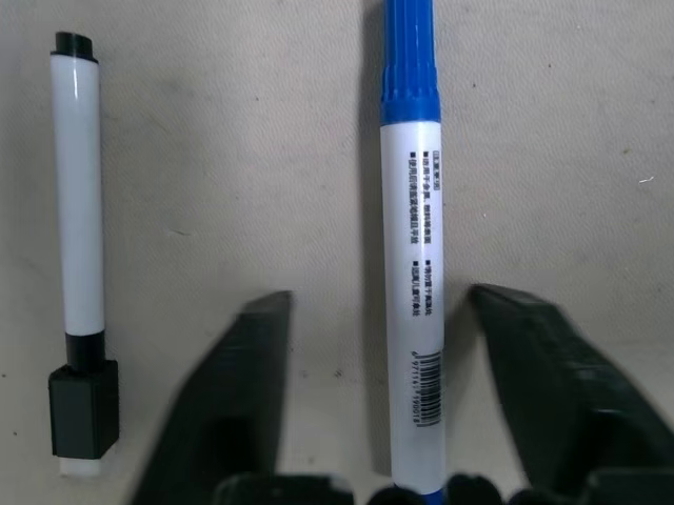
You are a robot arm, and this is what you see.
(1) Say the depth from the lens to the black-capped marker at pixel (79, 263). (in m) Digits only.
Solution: 0.103
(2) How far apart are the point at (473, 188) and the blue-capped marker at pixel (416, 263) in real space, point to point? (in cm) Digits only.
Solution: 2.5
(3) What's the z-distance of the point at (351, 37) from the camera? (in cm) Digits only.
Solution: 9.8
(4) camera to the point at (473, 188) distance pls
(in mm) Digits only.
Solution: 103
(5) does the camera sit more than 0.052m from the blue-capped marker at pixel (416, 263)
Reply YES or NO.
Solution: YES.
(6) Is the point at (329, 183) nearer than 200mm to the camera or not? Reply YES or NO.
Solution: YES.
